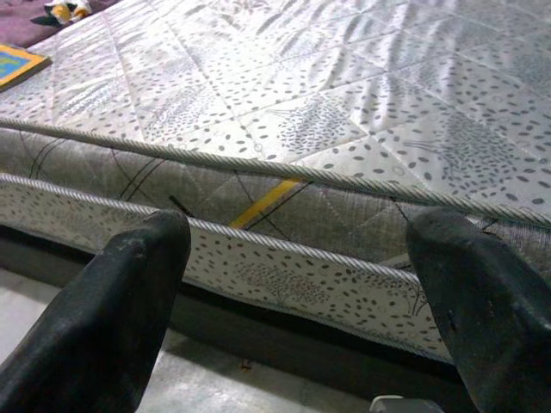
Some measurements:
Taking depth into account, the spot at (398,308) and the spot at (380,198) are 12.1 cm apart.
The Euclidean distance from the spot at (122,34) to the spot at (81,251) measures 38.6 cm.
The distance from the camera to the spot at (296,287) comes out to 37.5 cm.
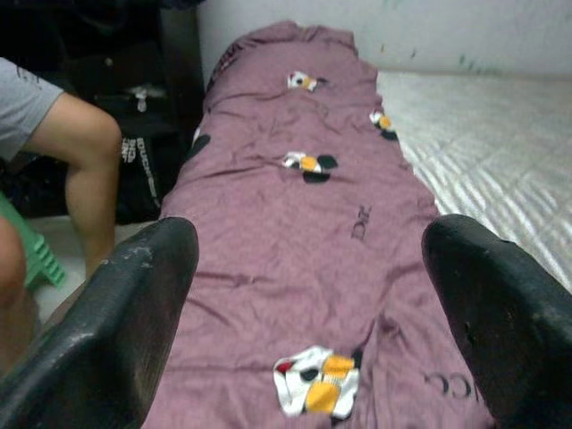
Taking depth into account, the spot at (259,111) and the spot at (309,33) are 47.7 cm apart.
The Euclidean distance from the spot at (355,353) to the spot at (541,121) measures 99.7 cm.
The distance from the camera to the spot at (316,340) comes out to 42.8 cm.
